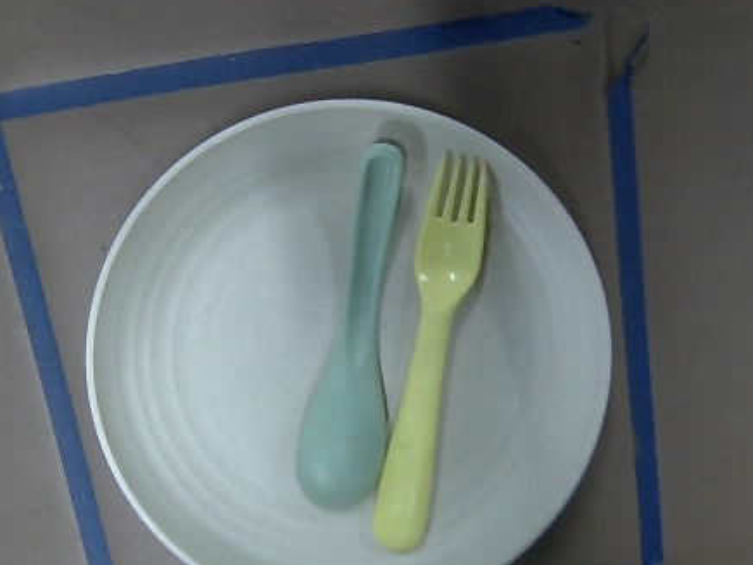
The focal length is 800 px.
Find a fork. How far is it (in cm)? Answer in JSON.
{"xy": [453, 228], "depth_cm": 30.3}
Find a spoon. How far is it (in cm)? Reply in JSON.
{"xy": [346, 431], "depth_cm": 33.4}
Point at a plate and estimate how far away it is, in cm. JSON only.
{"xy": [223, 280], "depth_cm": 31.9}
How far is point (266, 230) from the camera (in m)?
0.317
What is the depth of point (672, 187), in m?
0.325
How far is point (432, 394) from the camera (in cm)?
32.3
